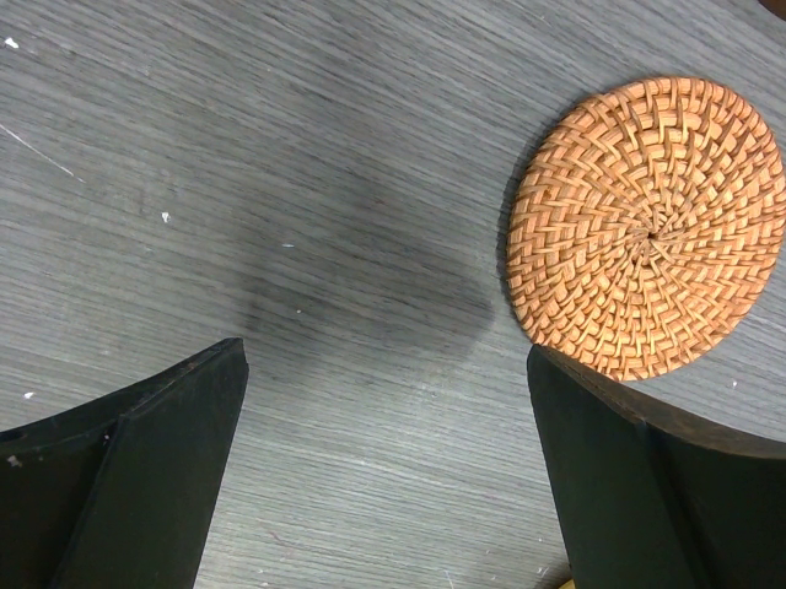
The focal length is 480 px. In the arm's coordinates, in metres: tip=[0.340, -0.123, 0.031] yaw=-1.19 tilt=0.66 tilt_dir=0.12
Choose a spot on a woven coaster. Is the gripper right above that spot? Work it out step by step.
Woven coaster: pixel (647, 214)
Where the gripper would land: (377, 334)
Gap right in the picture ≈ 0.091 m
Gap up in the picture ≈ 0.042 m
Picture right, in the arm's axes = (cos(yaw), sin(yaw)) = (cos(-1.19), sin(-1.19)) = (0.372, -0.928)
Picture up, in the arm's axes = (-sin(yaw), cos(yaw)) = (0.928, 0.372)
Move = gap right × picture right + gap up × picture up = 0.091 × (0.372, -0.928) + 0.042 × (0.928, 0.372) = (0.073, -0.069) m
Target = tip + move = (0.340, -0.123) + (0.073, -0.069) = (0.413, -0.192) m
Distance to move = √(0.073² + (-0.069)²) = 0.100 m
Lined up (within 0.02 m)? 0.100 ≥ 0.02, so no
